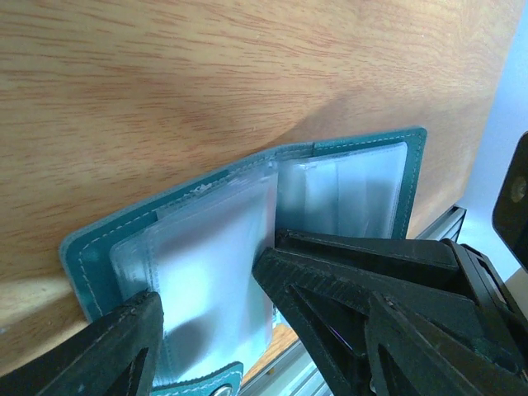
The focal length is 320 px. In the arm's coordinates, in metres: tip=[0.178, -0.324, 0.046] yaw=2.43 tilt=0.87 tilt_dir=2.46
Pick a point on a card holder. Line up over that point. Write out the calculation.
Card holder: at (187, 243)
Going straight down, the gripper lands at: (206, 273)
Offset right in the picture: about -0.005 m
Offset up in the picture: about 0.014 m
Picture right, in the arm's axes = (cos(yaw), sin(yaw)) = (cos(2.43), sin(2.43)) = (-0.757, 0.653)
Picture up, in the arm's axes = (-sin(yaw), cos(yaw)) = (-0.653, -0.757)
Move = offset right * picture right + offset up * picture up = -0.005 * (-0.757, 0.653) + 0.014 * (-0.653, -0.757) = (-0.005, -0.014) m
Goal = tip + move = (0.178, -0.324) + (-0.005, -0.014) = (0.173, -0.338) m
Distance to move = sqrt((-0.005)^2 + (-0.014)^2) = 0.015 m
Lined up to begin with (within 0.02 m)? 0.015 < 0.02, so yes
